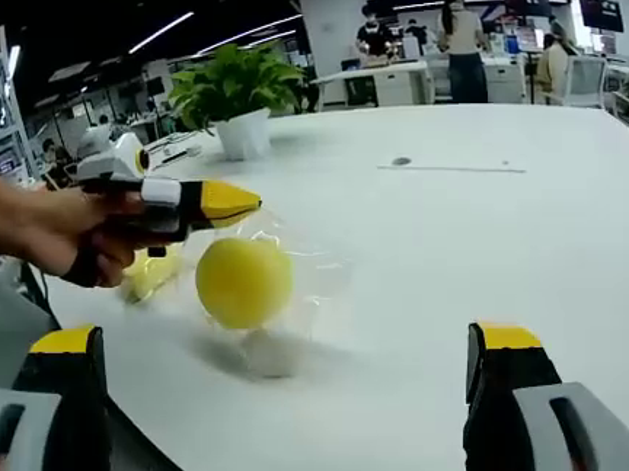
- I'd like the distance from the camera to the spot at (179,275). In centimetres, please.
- 40.1 cm
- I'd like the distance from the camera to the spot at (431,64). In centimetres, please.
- 261.8 cm
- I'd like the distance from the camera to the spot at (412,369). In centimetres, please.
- 22.4 cm
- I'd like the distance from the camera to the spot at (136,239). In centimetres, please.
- 25.6 cm
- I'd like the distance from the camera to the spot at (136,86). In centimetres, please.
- 466.8 cm
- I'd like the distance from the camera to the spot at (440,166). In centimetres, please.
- 52.9 cm
